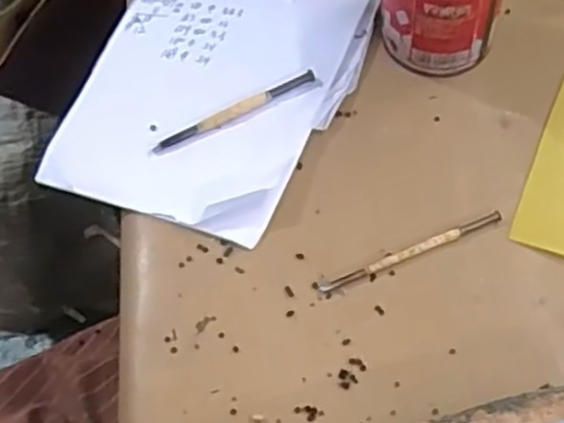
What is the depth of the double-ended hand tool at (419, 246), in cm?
36.1
